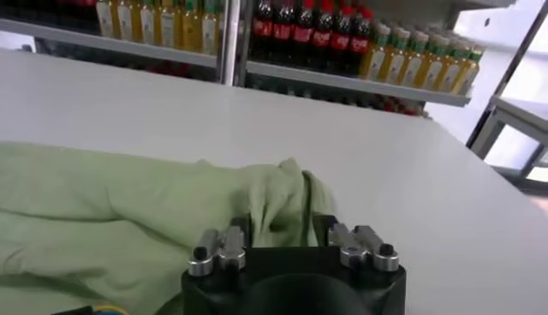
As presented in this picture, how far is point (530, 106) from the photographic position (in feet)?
2.91

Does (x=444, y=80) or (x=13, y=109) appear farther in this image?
(x=444, y=80)

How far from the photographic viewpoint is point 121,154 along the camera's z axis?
0.968ft

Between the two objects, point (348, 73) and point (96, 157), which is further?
point (348, 73)

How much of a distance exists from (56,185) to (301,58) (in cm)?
95.1

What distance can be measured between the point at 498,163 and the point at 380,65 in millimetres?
1656

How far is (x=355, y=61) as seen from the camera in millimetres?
1062

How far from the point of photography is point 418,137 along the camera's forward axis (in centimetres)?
49.9

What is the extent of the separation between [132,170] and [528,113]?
1.04m

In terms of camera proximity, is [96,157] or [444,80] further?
[444,80]

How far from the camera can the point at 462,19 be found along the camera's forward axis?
129.5 centimetres

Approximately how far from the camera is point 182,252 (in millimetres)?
240

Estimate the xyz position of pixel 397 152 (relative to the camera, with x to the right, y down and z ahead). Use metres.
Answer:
(0.186, -0.009, 0.431)

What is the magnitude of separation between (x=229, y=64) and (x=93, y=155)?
72.5 cm

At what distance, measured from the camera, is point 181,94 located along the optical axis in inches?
19.05

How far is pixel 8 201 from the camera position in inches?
9.92

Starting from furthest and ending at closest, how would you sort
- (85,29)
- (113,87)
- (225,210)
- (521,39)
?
(521,39), (85,29), (113,87), (225,210)

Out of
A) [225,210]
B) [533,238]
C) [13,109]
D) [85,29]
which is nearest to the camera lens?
[225,210]

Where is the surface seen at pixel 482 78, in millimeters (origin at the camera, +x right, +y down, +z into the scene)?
(1152, -449, 1557)

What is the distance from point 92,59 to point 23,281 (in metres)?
1.34

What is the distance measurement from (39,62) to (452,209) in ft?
2.27

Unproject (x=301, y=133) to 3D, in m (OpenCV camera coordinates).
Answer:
(0.038, -0.039, 0.435)

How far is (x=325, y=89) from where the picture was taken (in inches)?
52.01
